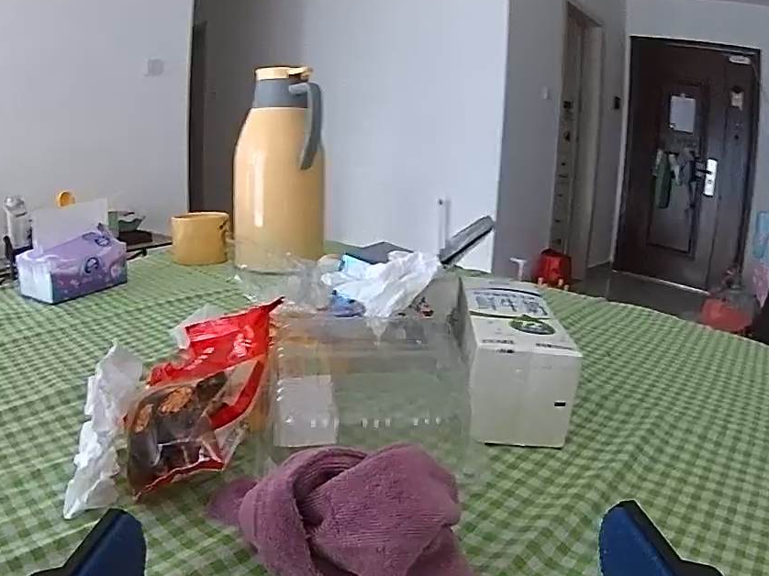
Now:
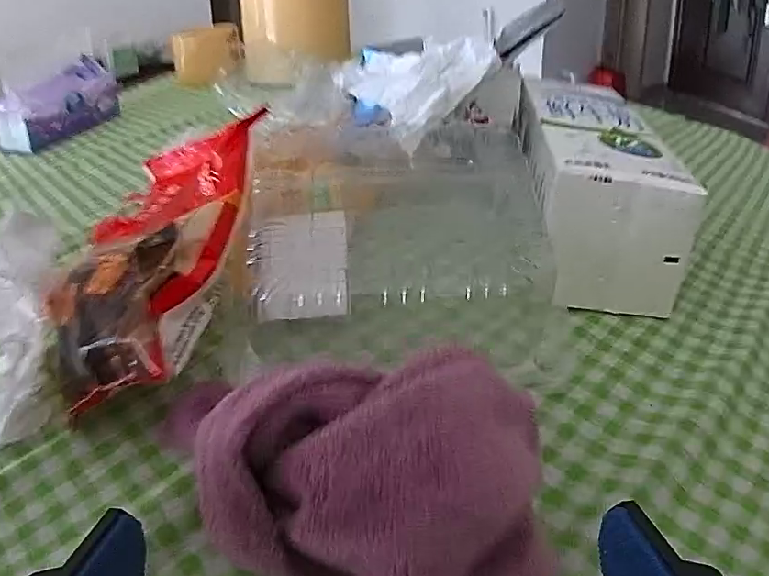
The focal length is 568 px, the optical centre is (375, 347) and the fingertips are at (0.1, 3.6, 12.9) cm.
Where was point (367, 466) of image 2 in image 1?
[362, 493]
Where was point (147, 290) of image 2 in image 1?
[208, 412]
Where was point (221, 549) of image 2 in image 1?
[265, 567]
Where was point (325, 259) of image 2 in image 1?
[318, 404]
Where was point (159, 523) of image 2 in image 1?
[212, 559]
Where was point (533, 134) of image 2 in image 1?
[465, 321]
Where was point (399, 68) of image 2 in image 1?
[372, 274]
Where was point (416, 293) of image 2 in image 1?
[382, 422]
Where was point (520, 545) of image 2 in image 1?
[448, 554]
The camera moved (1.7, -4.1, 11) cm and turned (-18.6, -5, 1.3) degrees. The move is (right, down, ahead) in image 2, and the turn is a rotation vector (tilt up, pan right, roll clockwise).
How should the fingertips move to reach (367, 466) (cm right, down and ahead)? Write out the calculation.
Match in image 1: (362, 493)
Lens distortion: small
Without the rotation = (362, 493) rotated by (18.6, 5, -1.3) degrees = (413, 305)
Parallax in y = 305 − 466 = -161 px
Pixels from centre = 305 − 347 = -42 px
Depth = (focal length × move down − pixels from centre × move ahead) ÷ parallax = (568 × (-4.1) − (-42) × 11) ÷ (-161) = (-2328.8 − (-462)) ÷ (-161) = -1866.8 ÷ (-161) = 11.6 cm
Right of the camera = (x − centre x) × depth ÷ focal length = (367 − 375) × 11.6 ÷ 568 = -0.2 cm
Down from the camera = (y − centre y) × depth ÷ focal length = (466 − 347) × 11.6 ÷ 568 = 2.4 cm
Offset = (right, down, depth) − fingertips = (-0.2, 2.4, 11.6) − (0.1, 3.6, 12.9) = (-0.3, -1.2, -1.3) cm
Between the fingers? maybe
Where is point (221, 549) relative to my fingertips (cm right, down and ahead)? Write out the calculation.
Match in image 1: (265, 567)
Lens distortion: large, but it mostly cancels out here
Without the rotation = (265, 567) rotated by (18.6, 5, -1.3) degrees = (324, 373)
Parallax in y = 373 − 549 = -176 px
Pixels from centre = 373 − 347 = 26 px
Depth = (focal length × move down − pixels from centre × move ahead) ÷ parallax = (568 × (-4.1) − 26 × 11) ÷ (-176) = (-2328.8 − 286) ÷ (-176) = -2614.8 ÷ (-176) = 14.9 cm
Right of the camera ≈ -4.3 cm
Down from the camera ≈ 5.7 cm
Offset = (right, down, depth) − fingertips = (-4.3, 5.7, 14.9) − (0.1, 3.6, 12.9) = (-4.4, 2.1, 2.0) cm
Between the fingers? no
